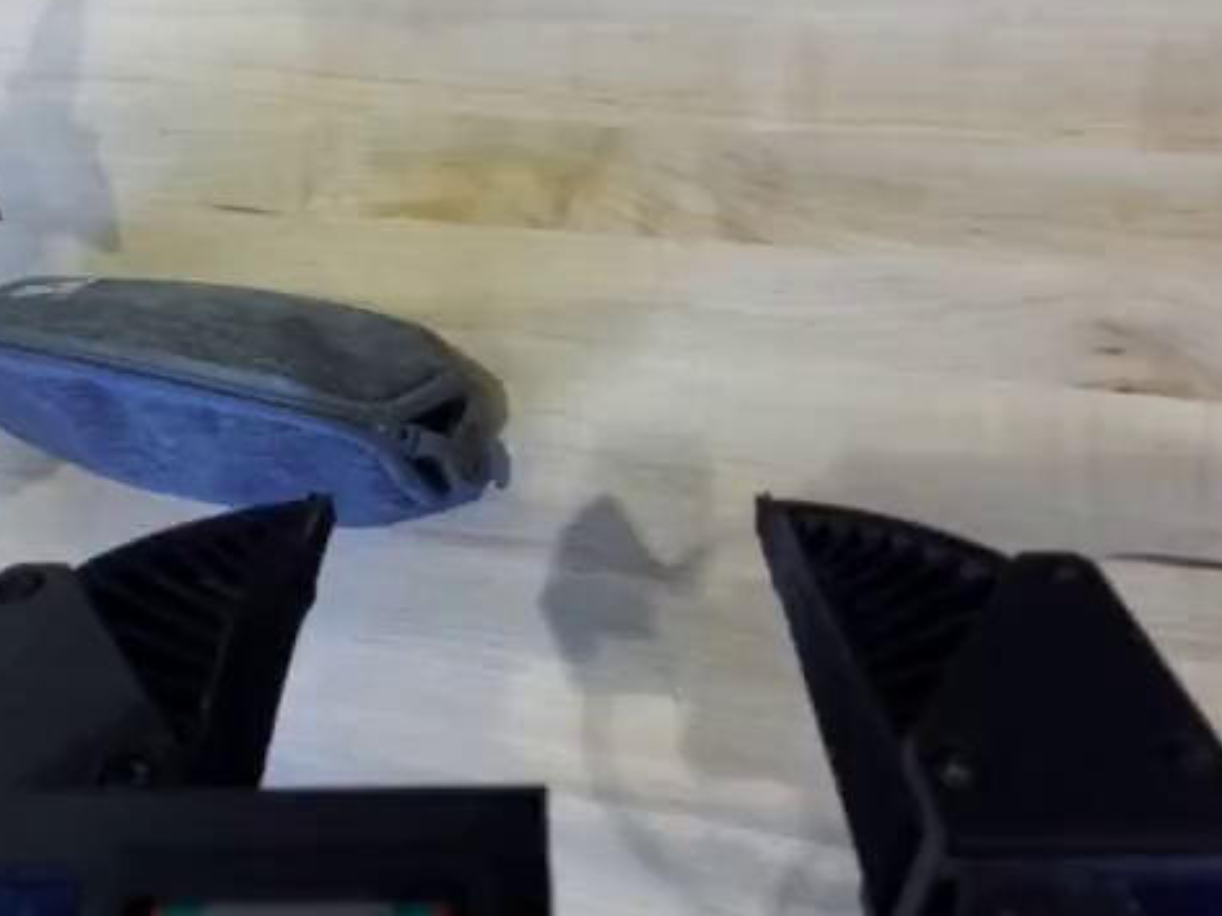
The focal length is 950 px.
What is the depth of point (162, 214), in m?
0.444
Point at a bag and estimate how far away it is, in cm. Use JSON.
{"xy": [245, 398], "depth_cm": 33.1}
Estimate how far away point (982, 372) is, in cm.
35.7
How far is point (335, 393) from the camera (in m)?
0.335
